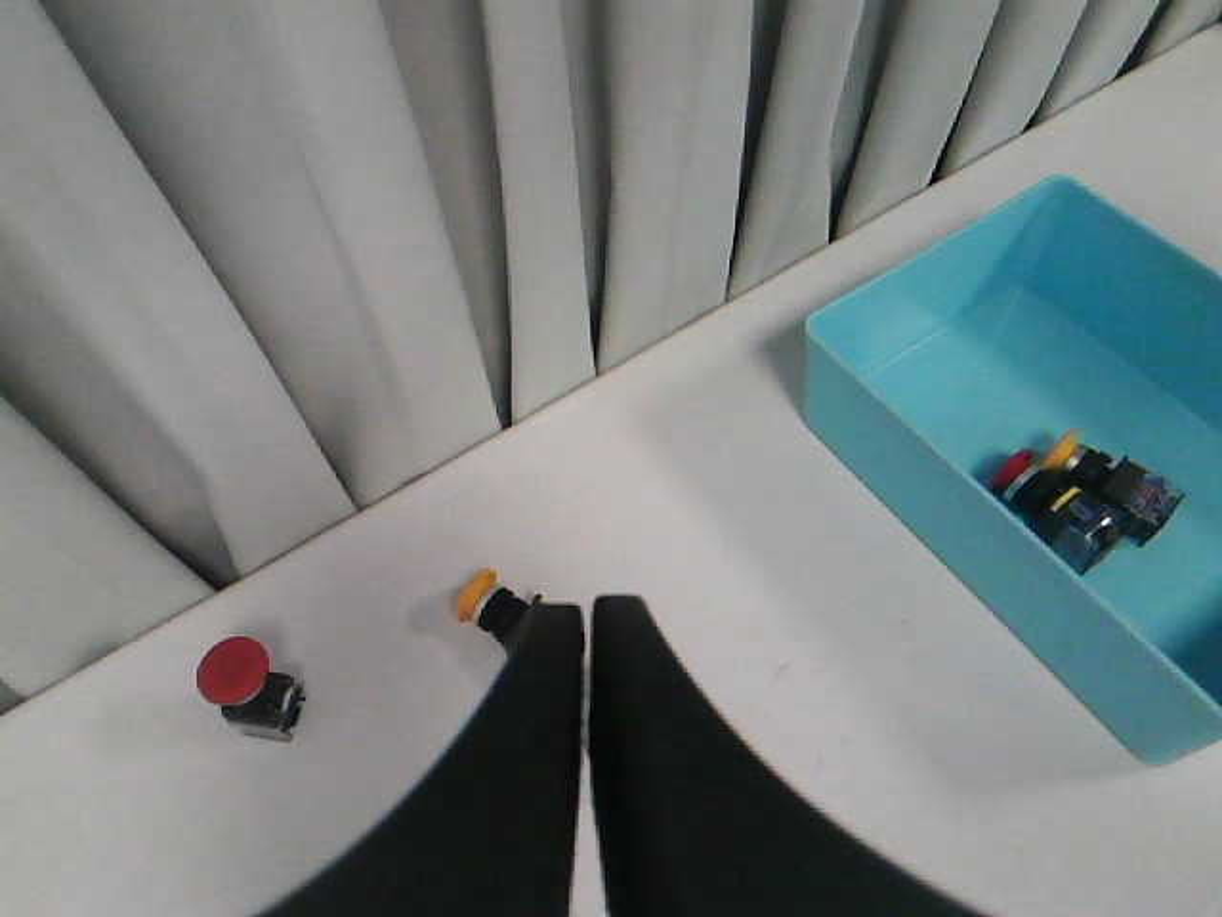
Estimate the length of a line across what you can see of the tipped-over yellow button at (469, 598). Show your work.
Real size ≈ 3.5 cm
Edges: (456, 618), (490, 569)
Apparent size = √((490 − 456)² + (618 − 569)²) = 60 px
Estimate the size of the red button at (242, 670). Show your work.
Real size ≈ 3.8 cm
Edges: (197, 670), (268, 670)
Apparent size = 268 − 197 = 71 px
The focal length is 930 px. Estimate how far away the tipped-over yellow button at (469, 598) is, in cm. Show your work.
Distance from the camera = focal length × real size / apparent size = 930 × 3.5 / 60 = 54.2 cm
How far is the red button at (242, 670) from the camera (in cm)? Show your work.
Distance from the camera = focal length × real size / apparent size = 930 × 3.8 / 71 = 49.8 cm
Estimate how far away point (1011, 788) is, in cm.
52.3
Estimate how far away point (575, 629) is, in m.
0.11
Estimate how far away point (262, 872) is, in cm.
52.4
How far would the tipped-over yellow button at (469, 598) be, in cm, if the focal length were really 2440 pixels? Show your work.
Distance from the camera = focal length × real size / apparent size = 2440 × 3.5 / 60 = 142.3 cm
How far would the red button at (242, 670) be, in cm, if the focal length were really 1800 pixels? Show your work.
Distance from the camera = focal length × real size / apparent size = 1800 × 3.8 / 71 = 96.3 cm
